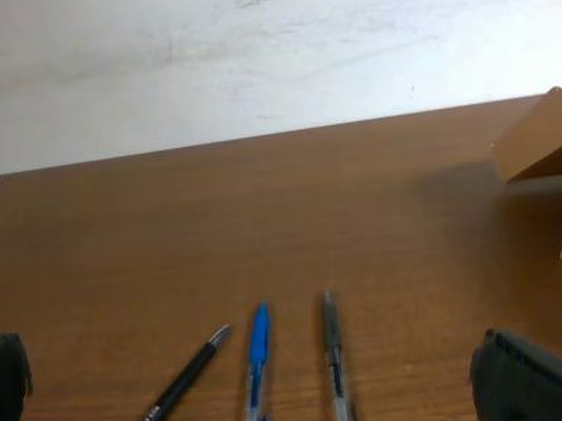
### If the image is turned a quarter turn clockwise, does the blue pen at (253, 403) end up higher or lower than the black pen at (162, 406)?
Lower.

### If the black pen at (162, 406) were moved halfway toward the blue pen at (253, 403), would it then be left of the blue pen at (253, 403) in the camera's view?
Yes.

